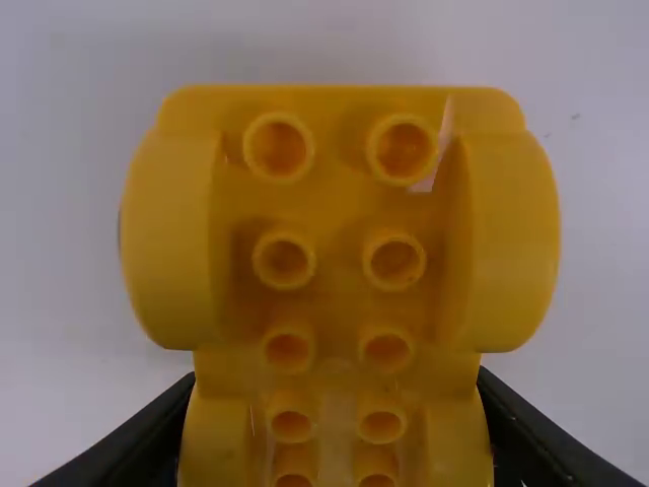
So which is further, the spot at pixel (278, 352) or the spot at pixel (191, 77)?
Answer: The spot at pixel (191, 77).
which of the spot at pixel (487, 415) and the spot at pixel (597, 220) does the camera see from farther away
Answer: The spot at pixel (597, 220).
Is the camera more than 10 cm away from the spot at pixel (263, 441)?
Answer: Nope.
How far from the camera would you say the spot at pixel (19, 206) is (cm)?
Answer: About 11.0 cm.
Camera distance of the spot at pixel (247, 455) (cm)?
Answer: About 7.2 cm.
